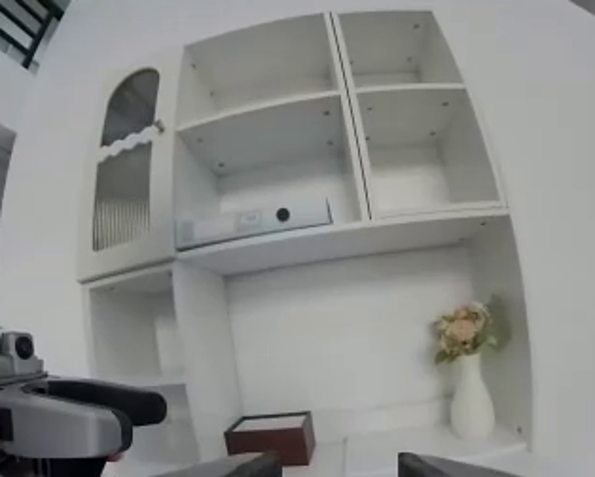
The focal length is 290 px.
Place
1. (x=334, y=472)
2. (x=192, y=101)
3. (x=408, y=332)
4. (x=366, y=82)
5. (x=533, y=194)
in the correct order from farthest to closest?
1. (x=366, y=82)
2. (x=192, y=101)
3. (x=408, y=332)
4. (x=533, y=194)
5. (x=334, y=472)

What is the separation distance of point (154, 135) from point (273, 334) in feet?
1.953

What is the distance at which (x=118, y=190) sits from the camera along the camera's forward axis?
67.6cm

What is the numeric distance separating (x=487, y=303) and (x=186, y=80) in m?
0.985

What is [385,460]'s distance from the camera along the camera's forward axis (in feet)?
1.498

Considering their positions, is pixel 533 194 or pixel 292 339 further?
pixel 292 339

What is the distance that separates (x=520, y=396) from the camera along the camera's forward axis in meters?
0.427

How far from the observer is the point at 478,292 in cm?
64.3

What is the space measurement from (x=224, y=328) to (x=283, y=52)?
0.828m

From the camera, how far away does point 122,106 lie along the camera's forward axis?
2.491 ft

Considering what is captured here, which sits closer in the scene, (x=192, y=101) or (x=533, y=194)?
(x=533, y=194)

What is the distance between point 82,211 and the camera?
0.686 m

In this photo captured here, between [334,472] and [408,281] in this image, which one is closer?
[334,472]

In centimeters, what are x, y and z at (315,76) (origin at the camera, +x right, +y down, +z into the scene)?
(4.8, -55.0, 95.3)

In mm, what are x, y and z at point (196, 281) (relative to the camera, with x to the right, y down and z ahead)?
(-240, 93, 665)

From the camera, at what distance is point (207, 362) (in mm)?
615

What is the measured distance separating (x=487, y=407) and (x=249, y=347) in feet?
2.095

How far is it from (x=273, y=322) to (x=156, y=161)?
50.3cm

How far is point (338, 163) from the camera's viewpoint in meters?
0.861

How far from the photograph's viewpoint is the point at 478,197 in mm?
594

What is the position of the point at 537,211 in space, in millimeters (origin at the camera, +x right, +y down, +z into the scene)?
(520, -90, 517)

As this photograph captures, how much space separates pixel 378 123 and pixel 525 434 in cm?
82.1

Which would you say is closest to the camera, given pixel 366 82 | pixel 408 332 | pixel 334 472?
pixel 334 472
